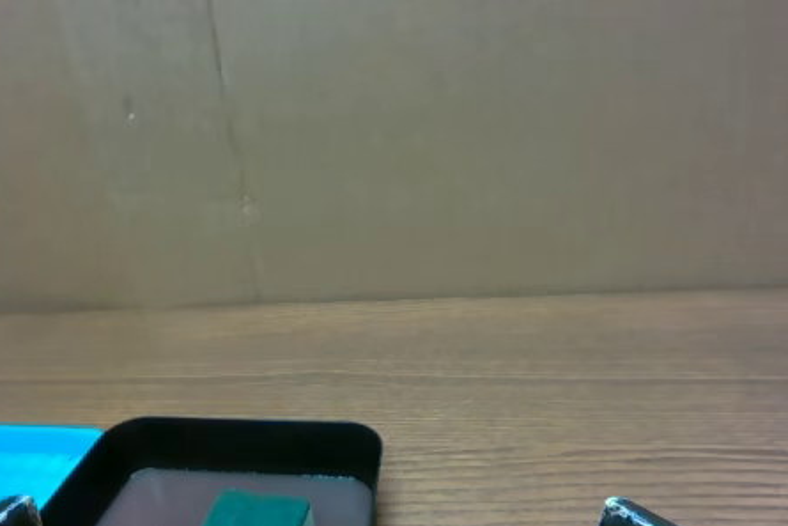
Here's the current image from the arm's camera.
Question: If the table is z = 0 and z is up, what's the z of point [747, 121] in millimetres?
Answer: around 163 millimetres

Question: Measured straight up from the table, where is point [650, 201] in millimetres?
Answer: around 96 millimetres

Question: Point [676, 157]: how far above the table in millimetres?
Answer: around 136 millimetres

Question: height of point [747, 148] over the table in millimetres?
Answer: around 140 millimetres

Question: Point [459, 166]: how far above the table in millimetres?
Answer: around 142 millimetres

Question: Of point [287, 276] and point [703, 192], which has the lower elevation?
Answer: point [287, 276]

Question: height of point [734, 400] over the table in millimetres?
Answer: around 0 millimetres

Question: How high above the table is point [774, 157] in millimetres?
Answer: around 130 millimetres

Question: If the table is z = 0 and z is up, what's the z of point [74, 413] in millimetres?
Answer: around 0 millimetres

